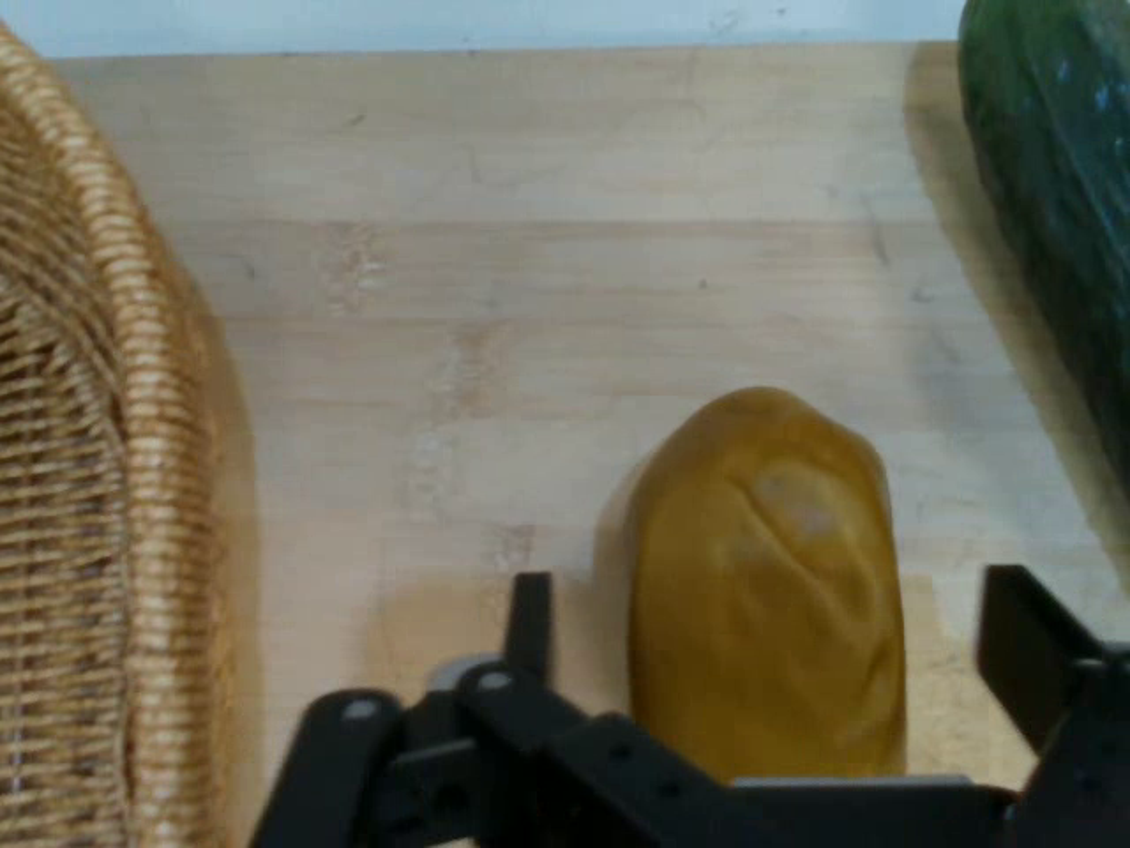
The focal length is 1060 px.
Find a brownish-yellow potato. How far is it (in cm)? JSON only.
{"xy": [767, 605], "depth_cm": 17.8}
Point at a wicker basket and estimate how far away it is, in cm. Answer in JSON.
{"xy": [108, 543], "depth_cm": 24.2}
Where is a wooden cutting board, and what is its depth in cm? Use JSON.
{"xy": [484, 269], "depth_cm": 25.7}
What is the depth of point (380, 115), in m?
0.269
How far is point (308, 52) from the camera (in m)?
0.276
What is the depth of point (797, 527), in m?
0.181
